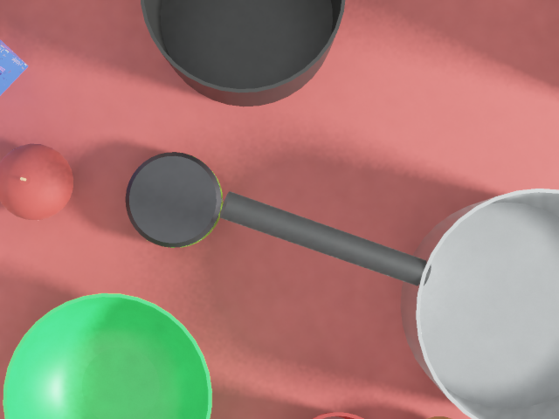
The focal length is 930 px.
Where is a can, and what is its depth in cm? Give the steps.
Location: (174, 200)
Edges: (174, 152), (174, 247)
Span in pixels = 247 - 152 = 95 px
Real span ≈ 8.4 cm
Depth = focal length × real span / span in pixels = 930 × 8.4 / 95 = 82.2 cm
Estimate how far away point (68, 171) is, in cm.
81.8
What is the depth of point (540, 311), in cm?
84.9
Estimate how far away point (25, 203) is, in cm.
79.8
